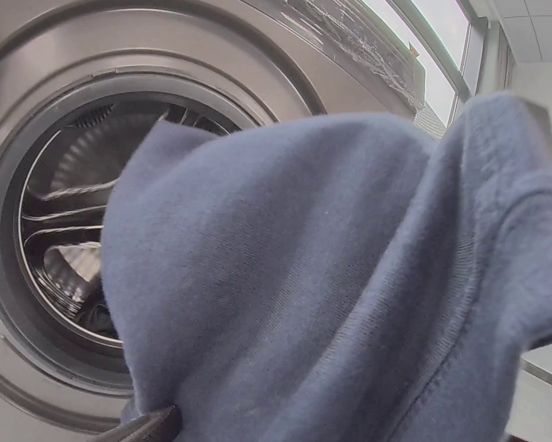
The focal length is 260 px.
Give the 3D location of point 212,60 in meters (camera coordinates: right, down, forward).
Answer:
(-0.059, -0.150, 0.229)

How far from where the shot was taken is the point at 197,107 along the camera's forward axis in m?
0.236

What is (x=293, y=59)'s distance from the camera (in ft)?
0.846

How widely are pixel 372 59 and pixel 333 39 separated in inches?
2.36

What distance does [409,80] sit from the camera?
0.335 meters

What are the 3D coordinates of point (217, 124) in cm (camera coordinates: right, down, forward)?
(-5.8, -9.5, 25.5)

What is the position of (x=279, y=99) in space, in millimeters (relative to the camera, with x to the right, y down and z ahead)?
(2, -125, 266)

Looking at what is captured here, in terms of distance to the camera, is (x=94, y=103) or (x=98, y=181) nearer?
(x=94, y=103)

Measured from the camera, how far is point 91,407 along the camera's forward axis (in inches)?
8.05

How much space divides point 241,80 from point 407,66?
0.251m

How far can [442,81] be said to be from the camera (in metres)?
1.695

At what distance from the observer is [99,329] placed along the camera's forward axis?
305 millimetres

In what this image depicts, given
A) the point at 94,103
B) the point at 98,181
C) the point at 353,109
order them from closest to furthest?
1. the point at 94,103
2. the point at 353,109
3. the point at 98,181

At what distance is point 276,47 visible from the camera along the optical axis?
0.810ft

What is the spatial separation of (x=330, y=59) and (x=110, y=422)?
481mm

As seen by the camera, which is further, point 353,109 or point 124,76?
point 353,109

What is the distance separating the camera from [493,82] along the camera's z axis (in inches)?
64.61

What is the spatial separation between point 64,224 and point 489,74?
274.9 cm

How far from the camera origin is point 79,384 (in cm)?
19.9

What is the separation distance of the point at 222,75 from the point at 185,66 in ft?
0.115

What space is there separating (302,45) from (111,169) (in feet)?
1.216

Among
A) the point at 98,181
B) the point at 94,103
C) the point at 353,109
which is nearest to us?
the point at 94,103
